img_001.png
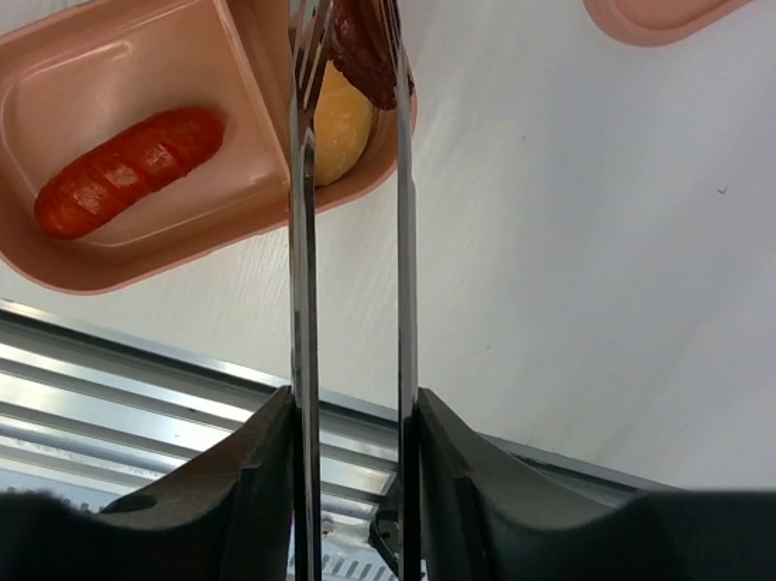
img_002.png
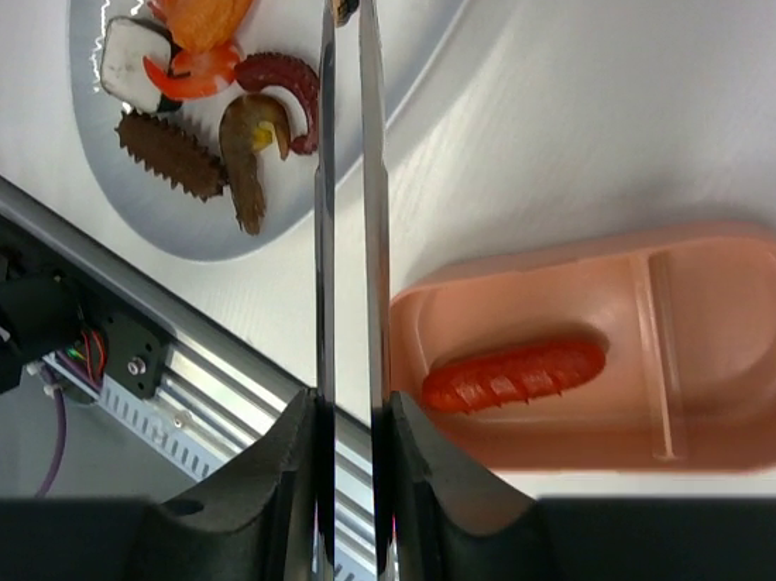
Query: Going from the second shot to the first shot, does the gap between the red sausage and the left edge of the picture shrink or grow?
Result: Shrink.
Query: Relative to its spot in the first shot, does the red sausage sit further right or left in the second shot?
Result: Right.
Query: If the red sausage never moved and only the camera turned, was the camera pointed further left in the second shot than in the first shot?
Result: Yes.
